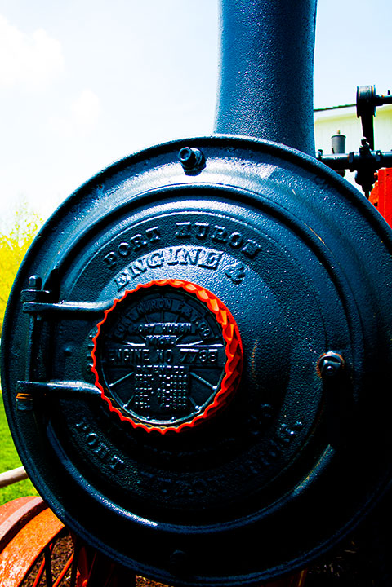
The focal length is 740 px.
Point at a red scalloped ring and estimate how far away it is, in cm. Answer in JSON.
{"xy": [229, 366], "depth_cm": 117.0}
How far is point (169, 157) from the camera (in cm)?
139.3
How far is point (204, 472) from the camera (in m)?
1.233
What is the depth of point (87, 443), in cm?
131.1
